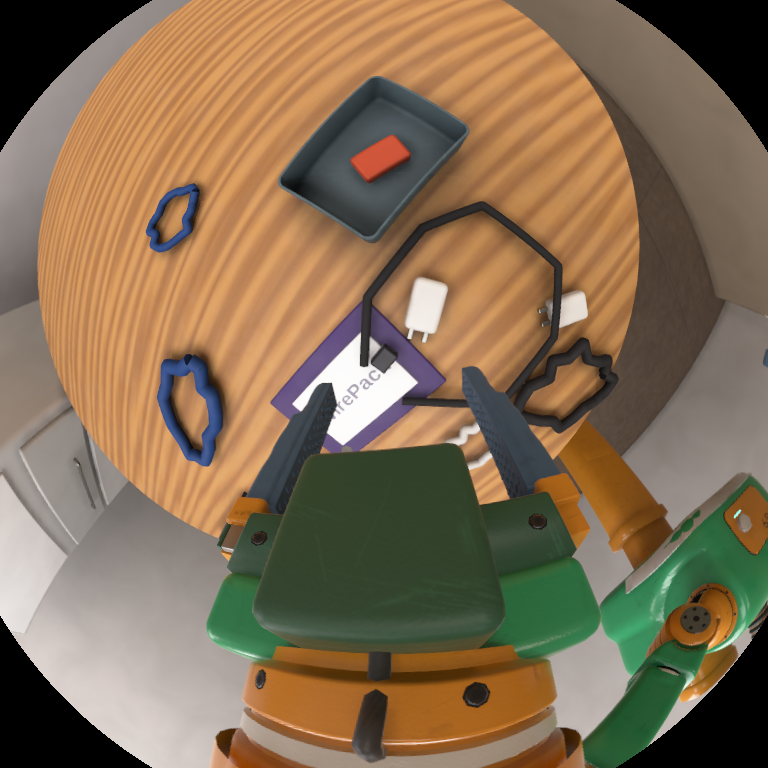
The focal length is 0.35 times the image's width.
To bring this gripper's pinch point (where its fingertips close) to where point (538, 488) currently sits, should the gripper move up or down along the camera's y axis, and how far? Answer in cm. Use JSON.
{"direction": "down", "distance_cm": 3.0}

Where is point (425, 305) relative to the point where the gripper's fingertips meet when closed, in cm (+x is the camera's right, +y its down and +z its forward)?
(3.2, -7.8, 8.5)

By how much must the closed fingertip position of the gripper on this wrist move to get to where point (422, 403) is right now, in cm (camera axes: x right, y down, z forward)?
(3.5, 2.0, 13.3)

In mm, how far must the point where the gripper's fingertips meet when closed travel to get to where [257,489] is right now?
106

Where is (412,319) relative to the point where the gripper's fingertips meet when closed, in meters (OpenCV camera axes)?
(0.019, -0.065, 0.092)

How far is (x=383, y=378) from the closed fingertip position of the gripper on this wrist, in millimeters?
132

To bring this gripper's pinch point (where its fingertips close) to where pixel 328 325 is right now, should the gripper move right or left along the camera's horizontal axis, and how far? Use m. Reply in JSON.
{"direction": "left", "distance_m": 0.069}

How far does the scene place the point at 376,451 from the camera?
0.164 feet

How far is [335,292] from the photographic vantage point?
0.268 m

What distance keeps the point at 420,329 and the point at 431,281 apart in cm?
4.9

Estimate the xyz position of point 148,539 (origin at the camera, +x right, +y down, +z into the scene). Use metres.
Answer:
(-1.414, 0.934, 0.986)

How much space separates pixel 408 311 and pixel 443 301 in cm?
3.6

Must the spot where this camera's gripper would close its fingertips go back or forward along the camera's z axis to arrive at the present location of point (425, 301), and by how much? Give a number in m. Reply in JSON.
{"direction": "forward", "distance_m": 0.084}

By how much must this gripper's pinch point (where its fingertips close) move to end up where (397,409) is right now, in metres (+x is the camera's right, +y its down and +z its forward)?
(0.007, 0.029, 0.151)

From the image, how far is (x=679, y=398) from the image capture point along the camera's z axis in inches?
39.63

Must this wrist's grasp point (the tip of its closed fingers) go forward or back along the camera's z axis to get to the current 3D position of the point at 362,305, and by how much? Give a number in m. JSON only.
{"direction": "forward", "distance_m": 0.094}

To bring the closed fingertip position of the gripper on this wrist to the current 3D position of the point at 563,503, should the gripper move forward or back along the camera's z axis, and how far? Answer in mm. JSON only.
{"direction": "back", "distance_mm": 107}

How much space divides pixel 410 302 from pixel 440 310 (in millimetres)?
31

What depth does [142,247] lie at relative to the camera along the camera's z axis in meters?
0.235

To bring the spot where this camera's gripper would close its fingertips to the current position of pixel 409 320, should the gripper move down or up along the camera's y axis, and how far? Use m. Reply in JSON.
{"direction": "up", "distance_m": 0.064}
